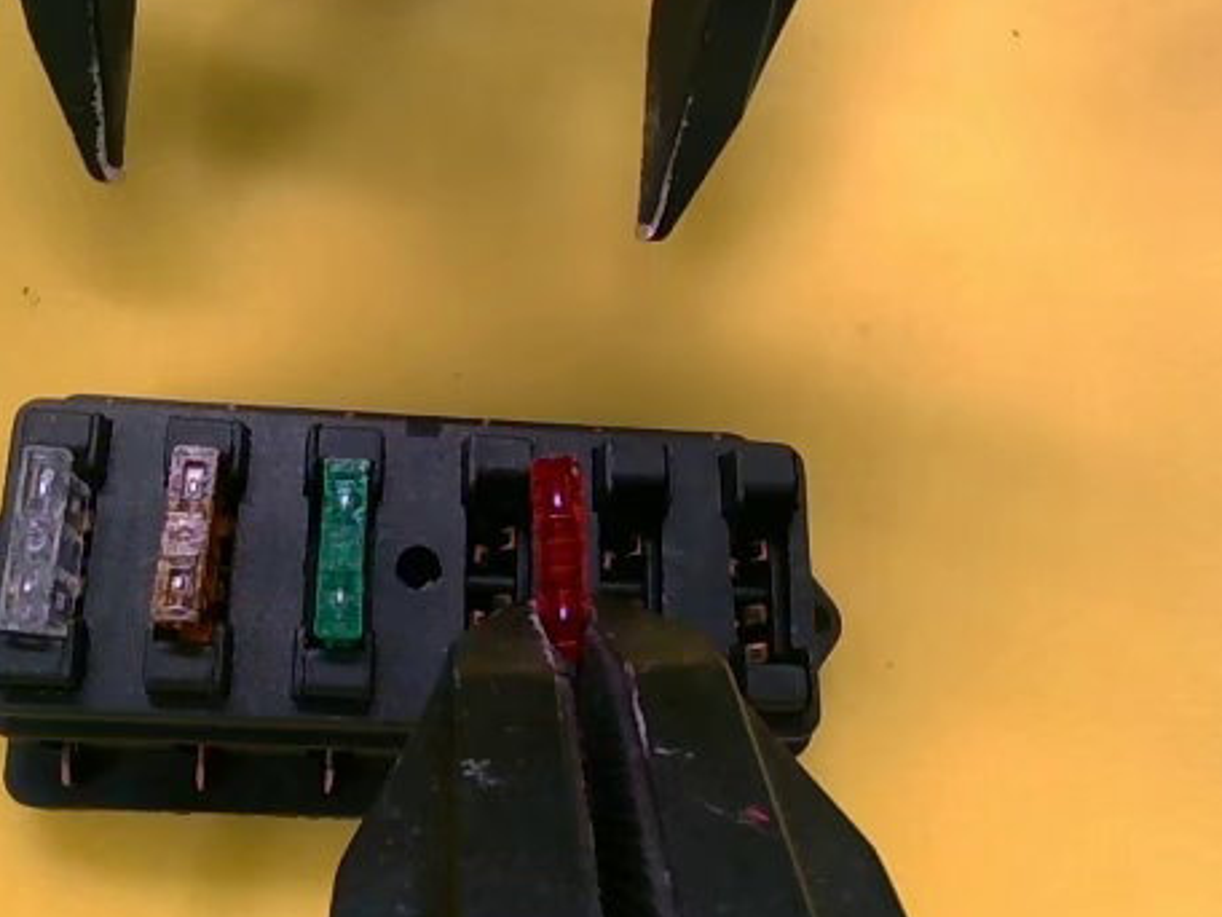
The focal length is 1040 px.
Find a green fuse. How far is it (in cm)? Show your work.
Location: (341, 564)
Opposite edges: (336, 647), (346, 460)
Size in pixels = √((346 − 336)² + (647 − 460)²) = 187 px
Actual size ≈ 2.0 cm
Distance from the camera = focal length × actual size / size in pixels = 1040 × 2.0 / 187 = 11.1 cm
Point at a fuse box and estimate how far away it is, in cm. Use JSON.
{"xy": [210, 604], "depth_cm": 10.8}
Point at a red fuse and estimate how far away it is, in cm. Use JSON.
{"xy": [556, 475], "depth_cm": 10.8}
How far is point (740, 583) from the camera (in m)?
0.120
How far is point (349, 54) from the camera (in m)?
0.162
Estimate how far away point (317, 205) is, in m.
0.156
